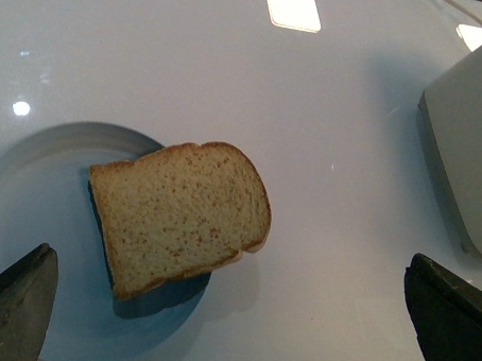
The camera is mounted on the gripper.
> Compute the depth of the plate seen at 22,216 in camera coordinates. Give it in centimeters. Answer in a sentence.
The range from the camera to the plate seen at 22,216 is 33.8 cm.
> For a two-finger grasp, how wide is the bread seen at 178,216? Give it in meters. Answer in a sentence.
The breadth of the bread seen at 178,216 is about 0.140 m.
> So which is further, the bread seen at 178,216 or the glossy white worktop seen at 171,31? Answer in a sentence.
When the bread seen at 178,216 and the glossy white worktop seen at 171,31 are compared by camera distance, the farther is the glossy white worktop.
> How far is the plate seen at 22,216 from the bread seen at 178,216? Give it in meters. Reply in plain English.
Straight-line distance, the plate seen at 22,216 to the bread seen at 178,216: 0.125 m.
